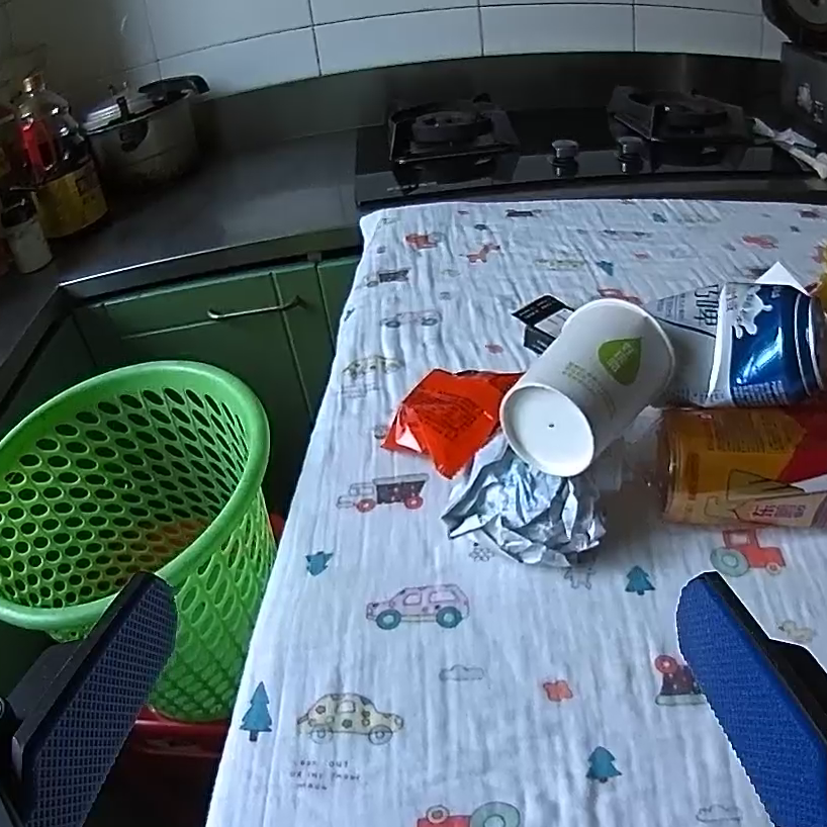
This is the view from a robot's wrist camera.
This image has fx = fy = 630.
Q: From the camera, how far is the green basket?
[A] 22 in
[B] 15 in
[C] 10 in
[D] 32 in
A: [A]
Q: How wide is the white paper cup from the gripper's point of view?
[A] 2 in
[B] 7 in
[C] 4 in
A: [A]
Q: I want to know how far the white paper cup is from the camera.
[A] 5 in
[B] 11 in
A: [B]
